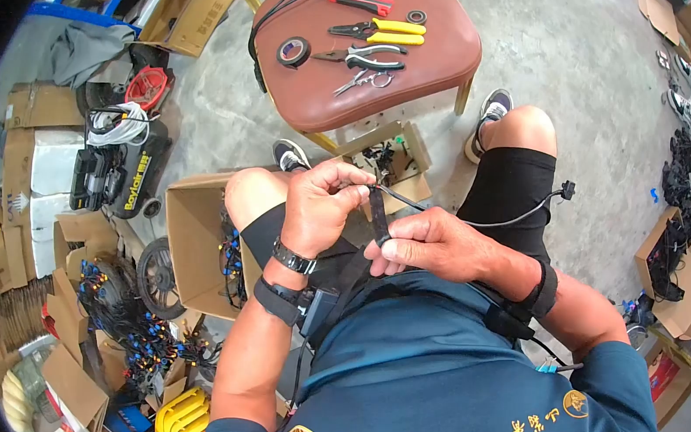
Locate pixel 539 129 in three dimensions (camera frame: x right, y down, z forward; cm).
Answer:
(27.4, -13.1, 30.0)

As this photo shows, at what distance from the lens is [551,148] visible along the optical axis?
0.302m

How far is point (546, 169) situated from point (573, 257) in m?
0.687

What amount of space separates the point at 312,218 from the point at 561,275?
29.5 cm

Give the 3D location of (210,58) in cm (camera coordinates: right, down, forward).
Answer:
(-64.3, -74.2, 98.3)

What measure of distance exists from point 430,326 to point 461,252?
0.090m

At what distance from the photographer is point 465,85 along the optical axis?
583 millimetres

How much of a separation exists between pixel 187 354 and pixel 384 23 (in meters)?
1.453

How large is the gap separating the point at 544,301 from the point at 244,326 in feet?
1.125

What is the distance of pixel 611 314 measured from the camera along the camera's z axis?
186mm

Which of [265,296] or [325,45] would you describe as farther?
[325,45]

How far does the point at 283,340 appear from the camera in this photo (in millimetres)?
300

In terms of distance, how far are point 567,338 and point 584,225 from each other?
0.761 m

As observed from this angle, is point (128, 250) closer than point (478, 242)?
No

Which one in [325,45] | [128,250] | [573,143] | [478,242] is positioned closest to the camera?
[478,242]

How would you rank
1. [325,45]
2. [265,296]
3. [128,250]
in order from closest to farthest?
[265,296] < [325,45] < [128,250]

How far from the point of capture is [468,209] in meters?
0.437

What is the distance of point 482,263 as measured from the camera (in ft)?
0.792

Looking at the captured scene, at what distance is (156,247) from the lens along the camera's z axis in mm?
1061

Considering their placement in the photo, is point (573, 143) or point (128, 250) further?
point (128, 250)

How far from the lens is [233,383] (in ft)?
0.851

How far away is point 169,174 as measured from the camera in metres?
1.123

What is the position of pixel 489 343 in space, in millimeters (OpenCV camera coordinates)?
(158, 140, 243)
